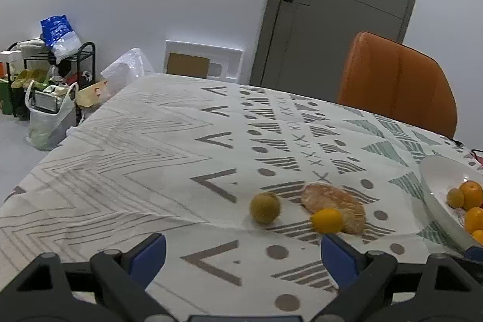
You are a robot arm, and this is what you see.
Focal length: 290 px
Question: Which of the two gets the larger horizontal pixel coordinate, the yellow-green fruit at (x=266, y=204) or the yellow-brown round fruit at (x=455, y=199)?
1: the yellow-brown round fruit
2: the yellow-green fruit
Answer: 1

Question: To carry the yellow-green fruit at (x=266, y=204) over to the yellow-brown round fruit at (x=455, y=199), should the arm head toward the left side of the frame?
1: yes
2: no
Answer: 2

